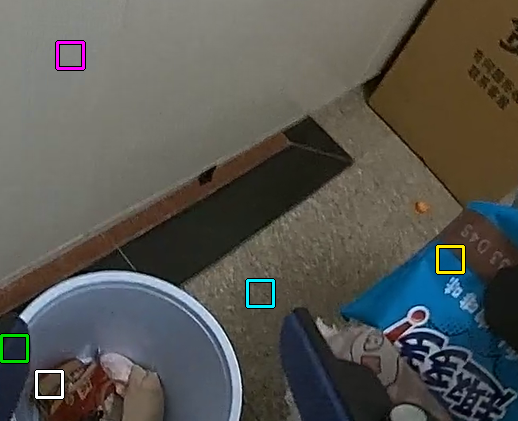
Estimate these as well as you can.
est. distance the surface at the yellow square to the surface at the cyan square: 74.6 cm
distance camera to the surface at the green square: 9.4 cm
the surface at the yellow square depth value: 12.9 cm
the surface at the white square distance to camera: 58.4 cm
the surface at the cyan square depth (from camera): 86.2 cm
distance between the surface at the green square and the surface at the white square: 57.5 cm
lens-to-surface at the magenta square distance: 38.0 cm
